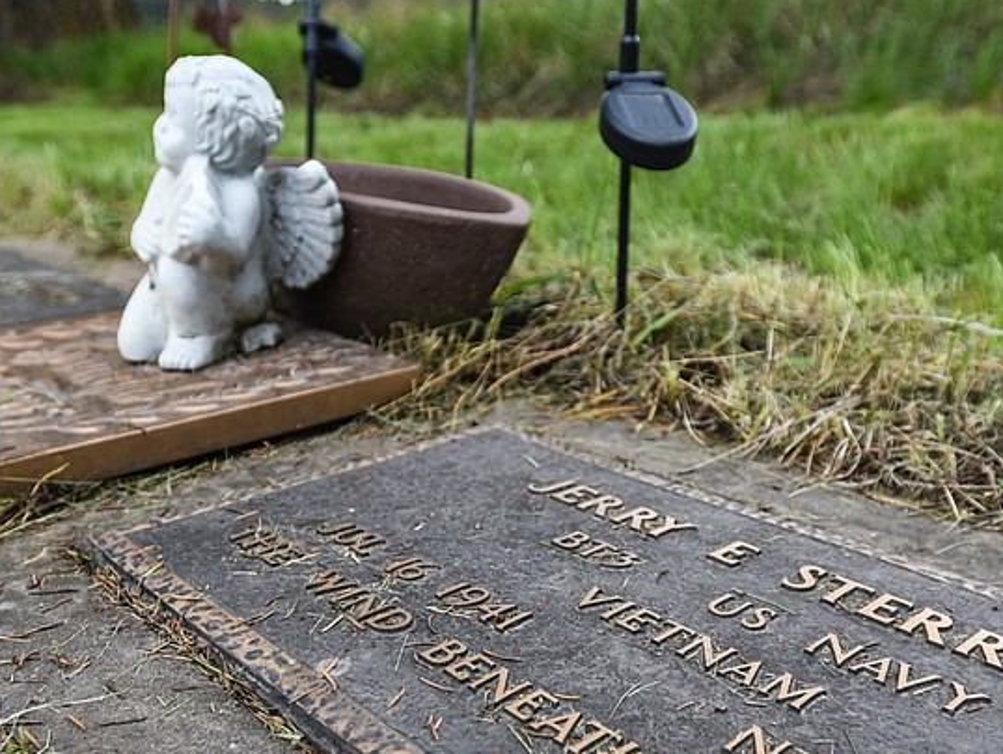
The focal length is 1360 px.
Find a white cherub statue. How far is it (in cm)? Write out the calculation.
Position in the image: (222, 221)
Edges: (198, 366), (245, 66)
Apparent size = √((245 - 198)² + (366 - 66)²) = 304 px
True size ≈ 21.4 cm
Distance from the camera = focal length · true size / apparent size = 1360 · 21.4 / 304 = 95.7 cm
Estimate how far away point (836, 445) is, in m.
0.910
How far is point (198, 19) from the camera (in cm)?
98.2
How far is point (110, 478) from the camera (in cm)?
85.9
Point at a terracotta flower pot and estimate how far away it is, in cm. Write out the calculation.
Position in the image: (412, 251)
Edges: (286, 303), (526, 204)
Apparent size = √((526 - 286)² + (303 - 204)²) = 260 px
True size ≈ 19.6 cm
Distance from the camera = focal length · true size / apparent size = 1360 · 19.6 / 260 = 102.5 cm
